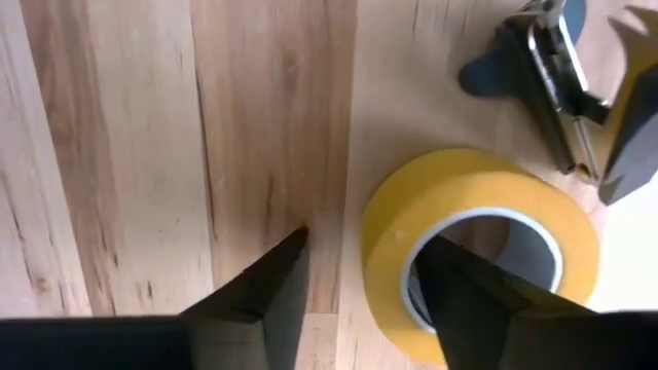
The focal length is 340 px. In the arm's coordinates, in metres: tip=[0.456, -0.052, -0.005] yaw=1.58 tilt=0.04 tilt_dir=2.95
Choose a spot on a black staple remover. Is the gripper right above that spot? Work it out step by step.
Black staple remover: pixel (555, 82)
Where the gripper would land: (369, 242)
Offset right in the picture ~ 0.044 m
Offset up in the picture ~ 0.051 m
Picture right, in the arm's axes = (cos(yaw), sin(yaw)) = (cos(1.58), sin(1.58)) = (-0.009, 1.000)
Picture up, in the arm's axes = (-sin(yaw), cos(yaw)) = (-1.000, -0.009)
Move = offset right * picture right + offset up * picture up = 0.044 * (-0.009, 1.000) + 0.051 * (-1.000, -0.009) = (-0.051, 0.044) m
New position = tip + move = (0.456, -0.052) + (-0.051, 0.044) = (0.405, -0.008) m
Length of the move = sqrt((-0.051)**2 + 0.044**2) = 0.067 m
Lined up (within 0.02 m)? 0.067 >= 0.02, so no
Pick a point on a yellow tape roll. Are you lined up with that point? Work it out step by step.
Yellow tape roll: pixel (483, 247)
Where the gripper would land: (369, 242)
Offset right in the picture ~ 0.038 m
Offset up in the picture ~ -0.002 m
Picture right, in the arm's axes = (cos(yaw), sin(yaw)) = (cos(1.58), sin(1.58)) = (-0.009, 1.000)
Picture up, in the arm's axes = (-sin(yaw), cos(yaw)) = (-1.000, -0.009)
Move = offset right * picture right + offset up * picture up = 0.038 * (-0.009, 1.000) + (-0.002) * (-1.000, -0.009) = (0.002, 0.038) m
New position = tip + move = (0.456, -0.052) + (0.002, 0.038) = (0.458, -0.014) m
Length of the move = sqrt(0.002**2 + 0.038**2) = 0.038 m
Lined up (within 0.02 m)? 0.038 >= 0.02, so no
